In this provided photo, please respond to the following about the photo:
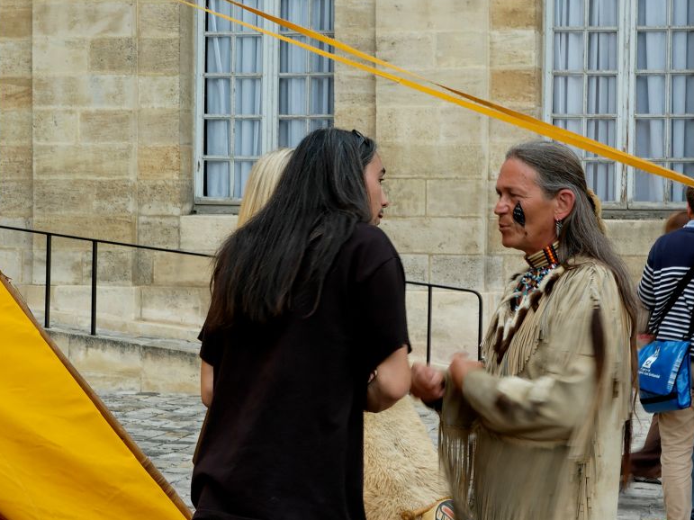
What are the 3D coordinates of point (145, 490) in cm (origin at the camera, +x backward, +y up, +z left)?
(-440, -79, 69)

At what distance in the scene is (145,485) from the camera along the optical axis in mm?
4402

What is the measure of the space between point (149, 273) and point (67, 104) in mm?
1783

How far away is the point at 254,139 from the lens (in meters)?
12.7

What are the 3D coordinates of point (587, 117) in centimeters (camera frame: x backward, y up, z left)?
(-1194, 131, -221)

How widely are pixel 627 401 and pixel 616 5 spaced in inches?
377

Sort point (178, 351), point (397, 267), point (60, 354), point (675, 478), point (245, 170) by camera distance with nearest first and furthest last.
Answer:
point (397, 267)
point (60, 354)
point (675, 478)
point (178, 351)
point (245, 170)

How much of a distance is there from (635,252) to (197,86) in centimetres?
445

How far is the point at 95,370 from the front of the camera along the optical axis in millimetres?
10806

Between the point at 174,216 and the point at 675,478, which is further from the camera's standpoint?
the point at 174,216

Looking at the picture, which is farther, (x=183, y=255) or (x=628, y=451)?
(x=183, y=255)

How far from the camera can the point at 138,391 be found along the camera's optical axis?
35.3 feet

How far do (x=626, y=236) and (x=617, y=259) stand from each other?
28.4ft

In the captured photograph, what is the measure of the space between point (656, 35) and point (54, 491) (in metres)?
8.91

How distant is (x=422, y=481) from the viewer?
4.16 metres

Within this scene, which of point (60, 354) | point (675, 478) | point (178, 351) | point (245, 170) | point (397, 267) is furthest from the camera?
point (245, 170)

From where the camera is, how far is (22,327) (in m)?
4.26

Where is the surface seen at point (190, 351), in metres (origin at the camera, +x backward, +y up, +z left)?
(-10.70, -0.76, 1.30)

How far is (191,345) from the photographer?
11.2 meters

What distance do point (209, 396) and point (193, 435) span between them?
5.61 meters

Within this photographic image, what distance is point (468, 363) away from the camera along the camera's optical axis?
2838mm

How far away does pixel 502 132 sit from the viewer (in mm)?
11487
